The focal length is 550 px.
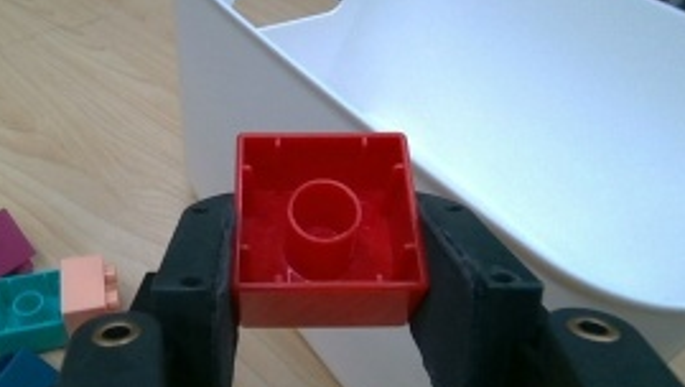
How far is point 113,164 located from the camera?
13.40 inches

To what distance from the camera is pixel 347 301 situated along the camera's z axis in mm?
89

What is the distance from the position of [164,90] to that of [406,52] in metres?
0.18

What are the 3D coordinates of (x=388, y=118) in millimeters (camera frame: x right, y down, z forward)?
(31, -53, 398)

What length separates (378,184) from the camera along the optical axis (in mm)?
108

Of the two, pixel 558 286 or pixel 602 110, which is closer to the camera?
pixel 558 286

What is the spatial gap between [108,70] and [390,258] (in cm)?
38.7

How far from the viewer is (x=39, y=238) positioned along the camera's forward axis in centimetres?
28.8

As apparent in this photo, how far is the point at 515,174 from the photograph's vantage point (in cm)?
34.1

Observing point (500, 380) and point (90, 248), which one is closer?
point (500, 380)

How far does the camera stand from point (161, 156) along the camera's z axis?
13.93 inches

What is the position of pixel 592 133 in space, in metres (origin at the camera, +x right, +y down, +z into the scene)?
(0.127, -0.031, 0.300)

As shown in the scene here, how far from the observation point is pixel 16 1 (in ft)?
1.55

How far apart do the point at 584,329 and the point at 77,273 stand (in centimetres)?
22.7

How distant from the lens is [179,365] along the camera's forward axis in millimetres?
70

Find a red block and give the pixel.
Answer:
(324,227)

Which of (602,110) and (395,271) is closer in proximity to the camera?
(395,271)

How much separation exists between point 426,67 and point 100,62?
253 millimetres
